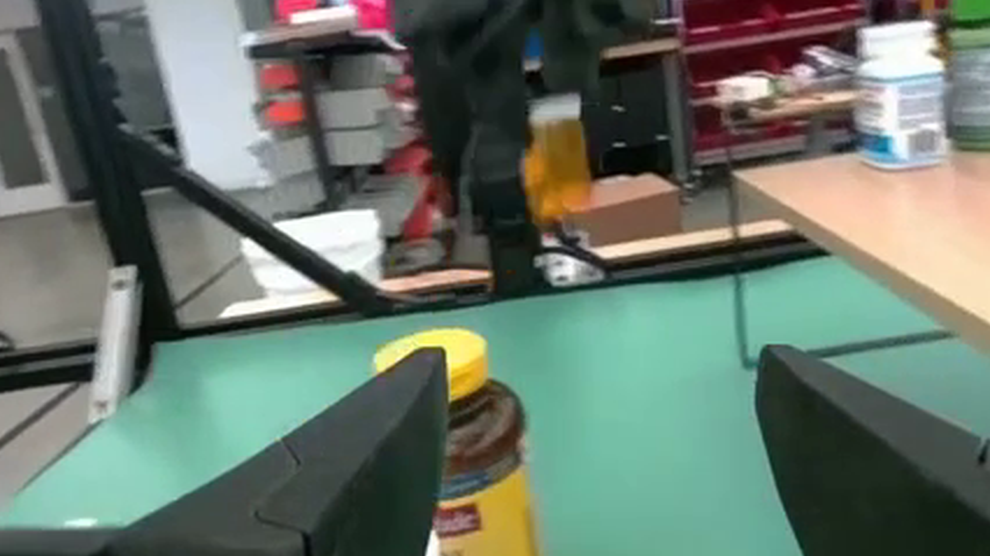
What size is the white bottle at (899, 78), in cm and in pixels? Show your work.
Physical size ≈ 8.0 cm
Edge pixels: (898, 24), (902, 169)
Apparent size = √((902 − 898)² + (169 − 24)²) = 145 px
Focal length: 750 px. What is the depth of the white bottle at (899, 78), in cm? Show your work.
Depth = focal length × physical size / apparent size = 750 × 8.0 / 145 = 41.4 cm
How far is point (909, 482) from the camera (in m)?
0.069
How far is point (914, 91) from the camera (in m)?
0.409
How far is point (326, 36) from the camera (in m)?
2.612
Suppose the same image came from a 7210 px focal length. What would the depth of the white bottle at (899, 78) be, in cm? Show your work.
Depth = focal length × physical size / apparent size = 7210 × 8.0 / 145 = 397.8 cm
